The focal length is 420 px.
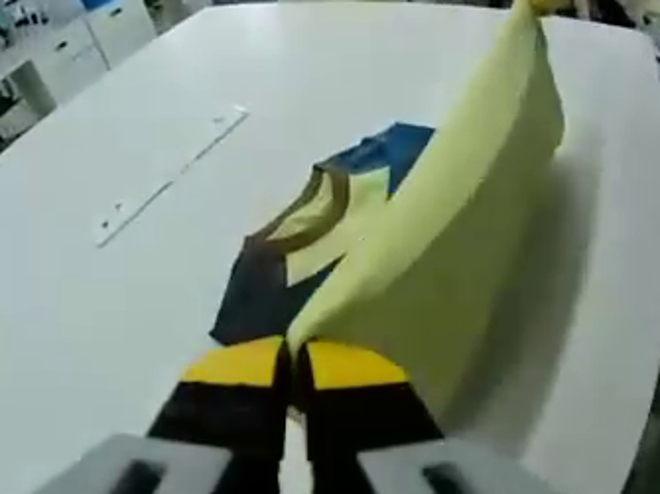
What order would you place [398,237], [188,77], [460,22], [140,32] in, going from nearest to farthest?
[398,237] → [460,22] → [188,77] → [140,32]

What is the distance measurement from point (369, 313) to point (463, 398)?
0.578 feet

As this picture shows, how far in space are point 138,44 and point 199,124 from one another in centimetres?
209.0

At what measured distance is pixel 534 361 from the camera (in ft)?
0.916

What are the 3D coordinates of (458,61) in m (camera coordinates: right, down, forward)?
(0.200, -0.270, 0.563)

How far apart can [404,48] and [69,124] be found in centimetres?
71.0

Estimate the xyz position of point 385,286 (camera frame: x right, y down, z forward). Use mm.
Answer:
(20, 15, 151)

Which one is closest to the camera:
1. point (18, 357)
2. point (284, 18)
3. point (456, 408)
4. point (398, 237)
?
point (398, 237)

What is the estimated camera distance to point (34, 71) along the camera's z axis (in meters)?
1.729

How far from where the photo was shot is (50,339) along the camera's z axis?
0.380m

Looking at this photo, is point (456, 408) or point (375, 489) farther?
point (456, 408)

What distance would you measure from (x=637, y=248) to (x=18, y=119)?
386.5 centimetres

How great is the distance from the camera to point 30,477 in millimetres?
271

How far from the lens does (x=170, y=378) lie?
33.4cm

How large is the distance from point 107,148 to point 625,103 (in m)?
0.804

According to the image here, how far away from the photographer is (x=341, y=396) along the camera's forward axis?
0.311 ft

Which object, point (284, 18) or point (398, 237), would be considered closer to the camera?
point (398, 237)

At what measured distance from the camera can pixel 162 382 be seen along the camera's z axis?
332 mm

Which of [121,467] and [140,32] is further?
[140,32]

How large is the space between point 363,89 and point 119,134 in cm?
43.1

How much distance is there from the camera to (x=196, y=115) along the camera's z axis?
62.5cm

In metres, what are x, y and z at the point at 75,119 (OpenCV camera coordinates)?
(-0.557, -0.263, 0.757)

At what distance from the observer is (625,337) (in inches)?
10.42
